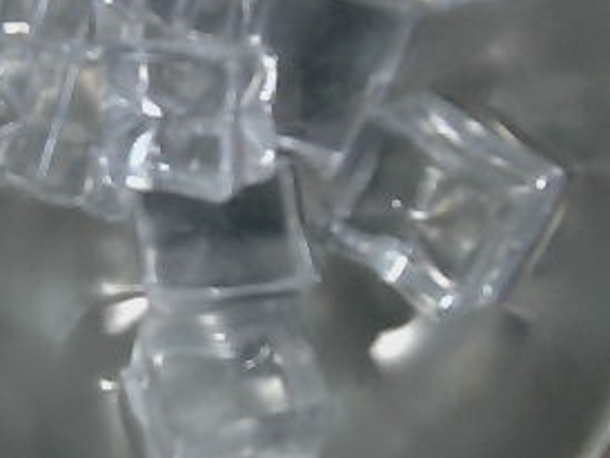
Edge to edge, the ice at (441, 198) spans 0.028 metres.
